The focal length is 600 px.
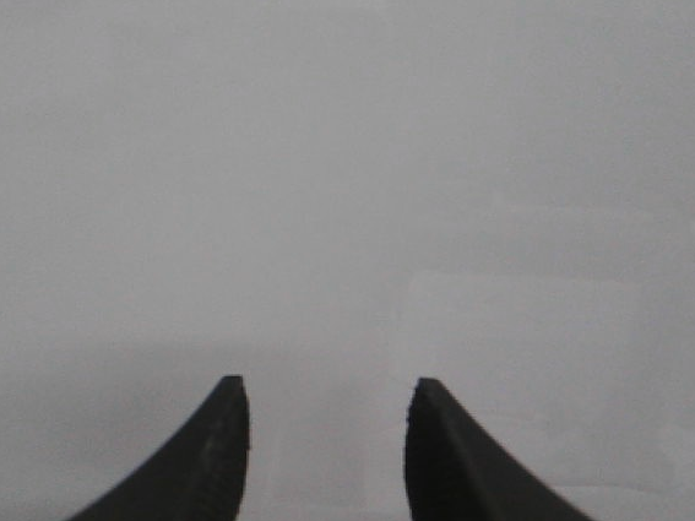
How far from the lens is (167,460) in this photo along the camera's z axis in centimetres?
8.4

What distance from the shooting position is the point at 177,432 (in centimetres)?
8.8

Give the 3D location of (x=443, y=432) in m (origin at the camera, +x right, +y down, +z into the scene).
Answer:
(0.016, 0.029, 0.102)

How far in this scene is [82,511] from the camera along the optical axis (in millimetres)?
69

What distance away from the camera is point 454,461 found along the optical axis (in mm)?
95

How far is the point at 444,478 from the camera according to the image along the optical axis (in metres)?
0.097

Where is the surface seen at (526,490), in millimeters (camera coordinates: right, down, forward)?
(23, 29, 79)

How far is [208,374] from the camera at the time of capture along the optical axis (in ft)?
0.697

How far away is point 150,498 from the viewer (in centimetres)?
7.6

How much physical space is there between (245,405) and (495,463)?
2.10 inches

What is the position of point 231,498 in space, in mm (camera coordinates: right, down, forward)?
(-20, 40, 102)

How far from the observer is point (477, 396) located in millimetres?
221

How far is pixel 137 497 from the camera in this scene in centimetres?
7.5
